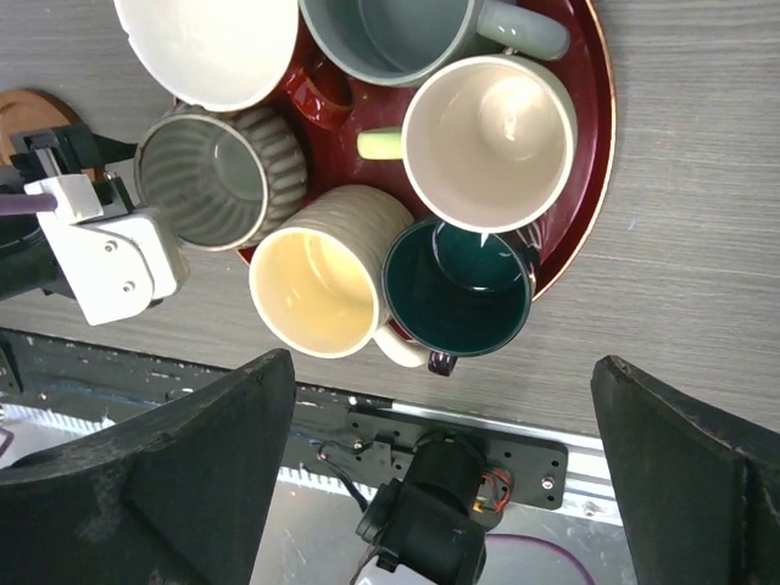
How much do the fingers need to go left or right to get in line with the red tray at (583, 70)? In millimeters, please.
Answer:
The lateral move that lines the hand up with the red tray at (583, 70) is 80 millimeters right.
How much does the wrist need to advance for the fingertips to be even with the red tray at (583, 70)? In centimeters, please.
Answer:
The along-axis distance from the fingertips to the red tray at (583, 70) works out to 21.9 centimeters.
